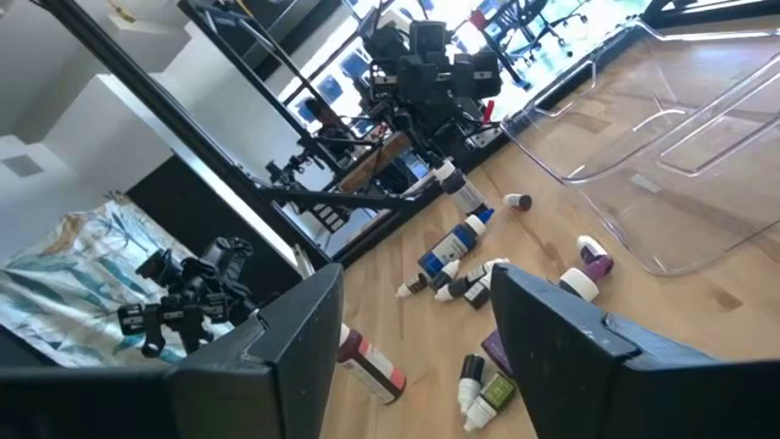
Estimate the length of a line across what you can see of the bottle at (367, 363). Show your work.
Physical size: about 3.2 cm
Opposite edges: (356, 376), (379, 351)
Size in the image = sqrt((379 - 356)^2 + (376 - 351)^2) = 34 px
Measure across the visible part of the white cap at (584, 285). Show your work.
Physical size: about 2.6 cm
Opposite edges: (567, 272), (595, 295)
Size in the image = sqrt((595 - 567)^2 + (295 - 272)^2) = 36 px
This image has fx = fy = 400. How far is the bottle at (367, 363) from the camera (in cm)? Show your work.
Distance = focal length * physical size / size in the image = 400 * 3.2 / 34 = 37.6 cm
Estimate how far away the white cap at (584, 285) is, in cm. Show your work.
Distance = focal length * physical size / size in the image = 400 * 2.6 / 36 = 28.9 cm
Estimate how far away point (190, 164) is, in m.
2.878
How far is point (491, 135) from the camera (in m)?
0.727
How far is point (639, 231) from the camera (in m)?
0.333
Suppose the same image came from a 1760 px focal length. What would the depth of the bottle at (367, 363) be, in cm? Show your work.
Distance = focal length * physical size / size in the image = 1760 * 3.2 / 34 = 165.6 cm
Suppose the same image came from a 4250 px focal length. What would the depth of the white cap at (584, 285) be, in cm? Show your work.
Distance = focal length * physical size / size in the image = 4250 * 2.6 / 36 = 306.9 cm
